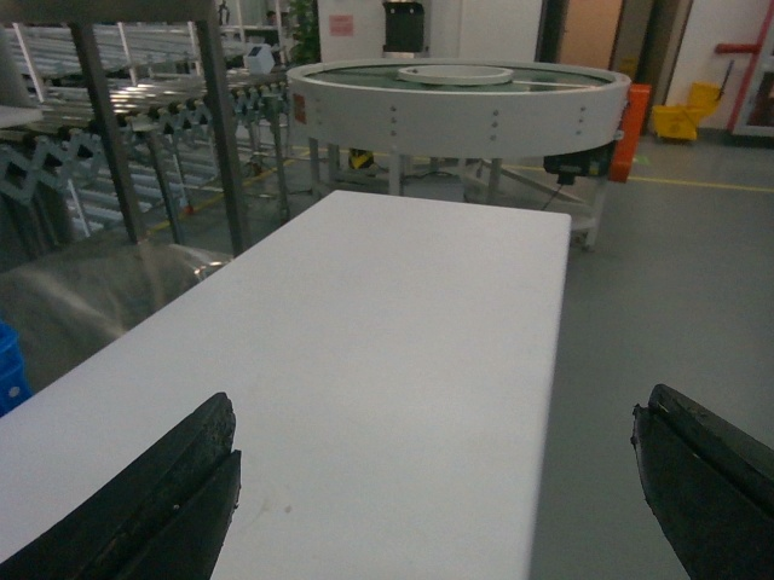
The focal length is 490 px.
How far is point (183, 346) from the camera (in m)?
0.565
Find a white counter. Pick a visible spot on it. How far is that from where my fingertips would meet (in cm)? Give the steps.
Where the fingertips would meet: pixel (440, 412), depth ≈ 10.0 cm
White counter: pixel (387, 337), depth ≈ 58.3 cm
Ahead = object depth - fingertip depth = 58.3 - 10.0 = 48.3 cm
Right of the fingertips ≈ -2.1 cm
Down from the fingertips ≈ 2.0 cm
Distance = √(ahead² + right² + down²) = √(48.3² + (-2.1)² + 2.0²) = 48.4 cm
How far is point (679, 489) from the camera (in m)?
0.088
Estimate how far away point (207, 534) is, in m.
0.090
